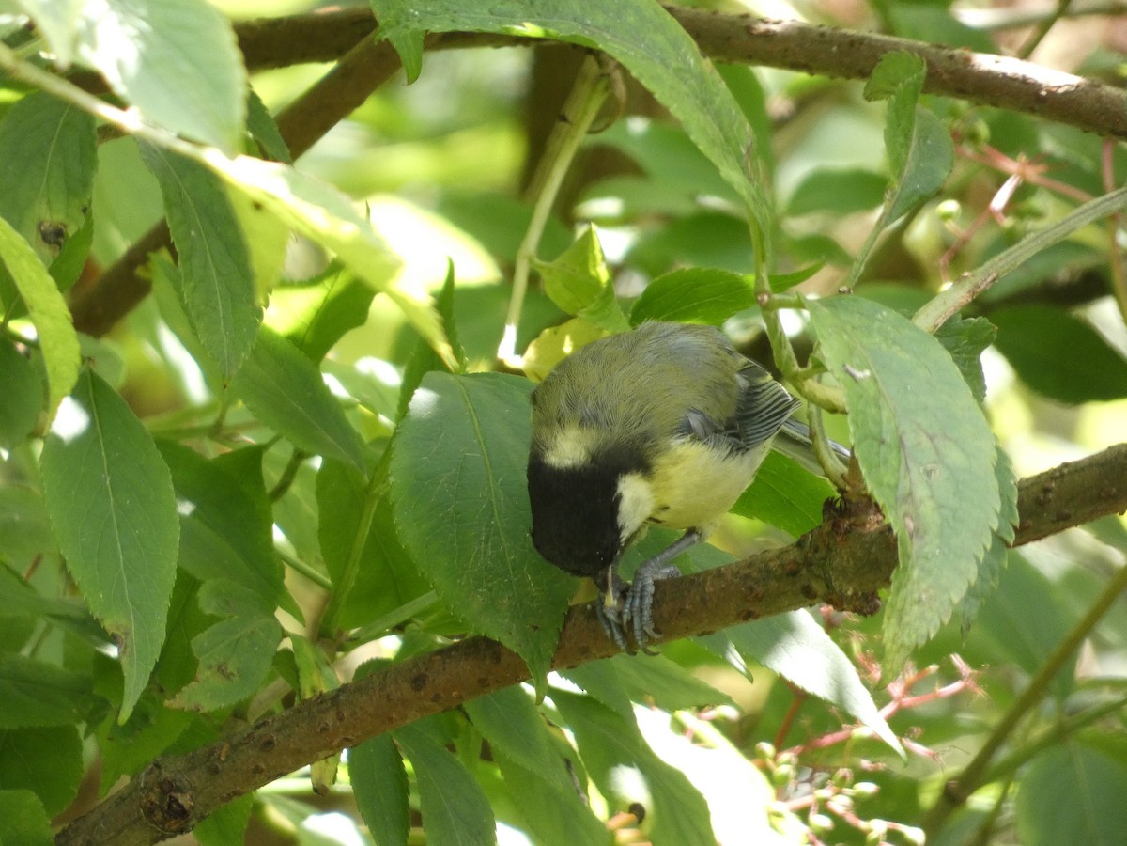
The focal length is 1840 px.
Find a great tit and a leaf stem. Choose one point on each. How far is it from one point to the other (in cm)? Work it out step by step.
Great tit: at (646, 453), depth ≈ 42.0 cm
Leaf stem: at (551, 184), depth ≈ 40.2 cm
Offset in the image plane ≈ 6.3 cm
Depth offset = 42.0 − 40.2 = 1.8 cm
Straight-line distance = √(offset in the image plane² + depth offset²) = √(6.3² + 1.8²) = 6.6 cm
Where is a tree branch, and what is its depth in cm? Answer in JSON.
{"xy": [295, 135], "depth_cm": 42.0}
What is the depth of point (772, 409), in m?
0.46
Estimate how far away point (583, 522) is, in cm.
37.4
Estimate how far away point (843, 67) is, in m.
0.38
